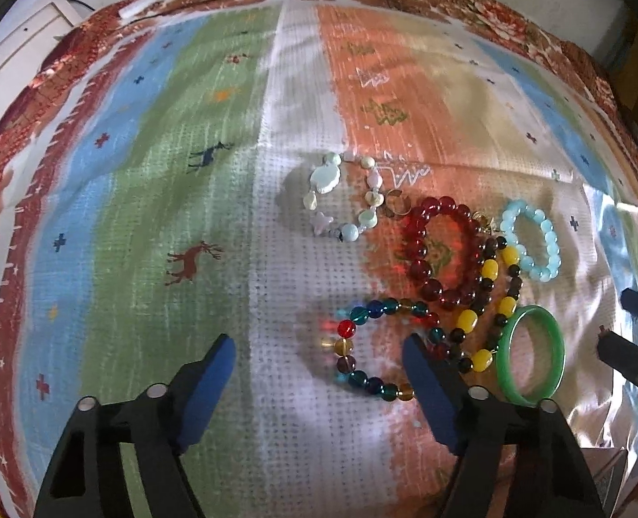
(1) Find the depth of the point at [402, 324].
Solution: 14.0 centimeters
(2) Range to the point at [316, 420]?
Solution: 11.5 centimeters
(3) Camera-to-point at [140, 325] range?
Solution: 12.6 centimeters
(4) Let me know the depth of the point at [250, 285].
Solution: 14.0 centimeters
